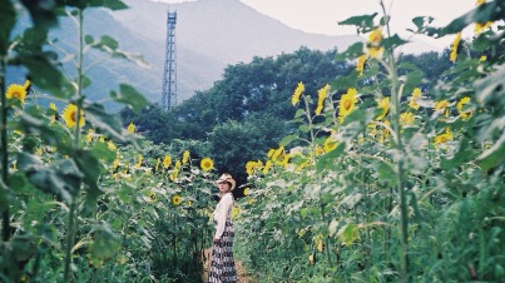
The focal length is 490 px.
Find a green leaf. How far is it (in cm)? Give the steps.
Position in the image: (53, 175)
Endpoints: (18, 160), (79, 187)
Size in pixels = sqrt((79 - 18)**2 + (187 - 160)**2) = 67 px
True size ~ 37.7 cm
Depth = focal length * true size / size in pixels = 490 * 37.7 / 67 = 275.7 cm
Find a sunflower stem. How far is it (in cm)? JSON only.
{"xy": [75, 147], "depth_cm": 310.7}
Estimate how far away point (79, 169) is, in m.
2.863
